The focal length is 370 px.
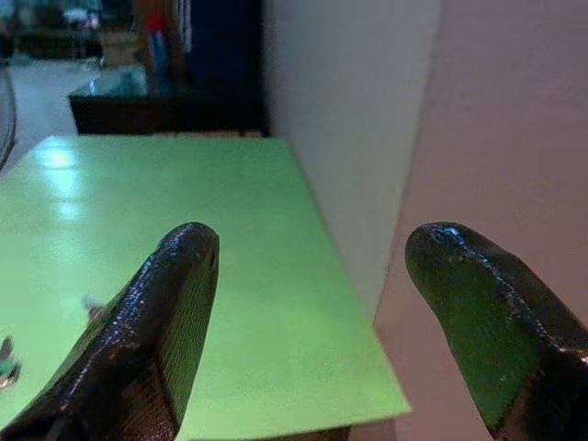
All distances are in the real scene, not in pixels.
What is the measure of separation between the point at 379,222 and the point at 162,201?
0.33 metres

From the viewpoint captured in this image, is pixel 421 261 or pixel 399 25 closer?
pixel 421 261

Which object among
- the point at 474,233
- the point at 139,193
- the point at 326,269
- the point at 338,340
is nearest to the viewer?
the point at 474,233

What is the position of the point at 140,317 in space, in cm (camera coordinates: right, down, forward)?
(-2.6, 1.7, 6.2)

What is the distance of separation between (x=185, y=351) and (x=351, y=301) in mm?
315

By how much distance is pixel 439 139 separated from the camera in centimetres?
24.0

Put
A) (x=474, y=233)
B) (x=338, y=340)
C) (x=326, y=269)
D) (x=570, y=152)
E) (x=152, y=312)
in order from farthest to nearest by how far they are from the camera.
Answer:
(x=326, y=269)
(x=338, y=340)
(x=570, y=152)
(x=474, y=233)
(x=152, y=312)

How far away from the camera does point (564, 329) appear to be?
61 mm

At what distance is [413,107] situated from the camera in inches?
9.93

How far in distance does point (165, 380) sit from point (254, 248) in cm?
37.9

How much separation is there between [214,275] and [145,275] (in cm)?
2.8

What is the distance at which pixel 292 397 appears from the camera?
282mm

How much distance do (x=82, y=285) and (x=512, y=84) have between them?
1.316ft

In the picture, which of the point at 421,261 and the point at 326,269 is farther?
the point at 326,269

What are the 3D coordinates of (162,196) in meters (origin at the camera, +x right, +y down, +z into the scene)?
(-0.190, -0.027, 0.540)

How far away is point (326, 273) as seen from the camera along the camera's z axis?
1.347 ft

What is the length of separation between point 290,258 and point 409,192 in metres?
0.20

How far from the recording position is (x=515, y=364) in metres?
0.07

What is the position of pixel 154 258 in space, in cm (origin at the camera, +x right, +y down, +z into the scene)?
(-2.9, 0.9, 7.8)

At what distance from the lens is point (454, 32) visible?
209 mm

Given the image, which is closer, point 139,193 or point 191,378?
point 191,378

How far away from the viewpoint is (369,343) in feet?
1.07

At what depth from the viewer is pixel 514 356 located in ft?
0.21
